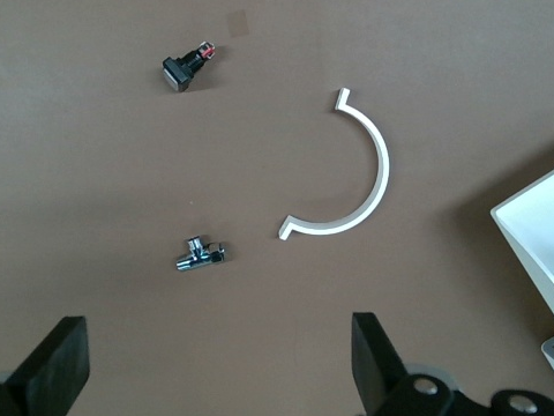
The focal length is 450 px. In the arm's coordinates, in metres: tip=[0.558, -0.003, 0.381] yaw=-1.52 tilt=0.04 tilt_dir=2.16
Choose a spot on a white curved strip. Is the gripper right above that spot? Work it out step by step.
White curved strip: pixel (291, 224)
Spot straight below the gripper: (254, 171)
Gap right in the picture ≈ 0.044 m
Gap up in the picture ≈ -0.063 m
Picture right, in the arm's axes = (cos(yaw), sin(yaw)) = (cos(-1.52), sin(-1.52)) = (0.051, -0.999)
Picture up, in the arm's axes = (-sin(yaw), cos(yaw)) = (0.999, 0.051)
Move = gap right * picture right + gap up * picture up = 0.044 * (0.051, -0.999) + (-0.063) * (0.999, 0.051) = (-0.061, -0.047) m
New position = tip + move = (0.558, -0.003) + (-0.061, -0.047) = (0.497, -0.050) m
Length of the move = sqrt((-0.061)^2 + (-0.047)^2) = 0.077 m
Lined up (within 0.02 m)? 0.077 >= 0.02, so no
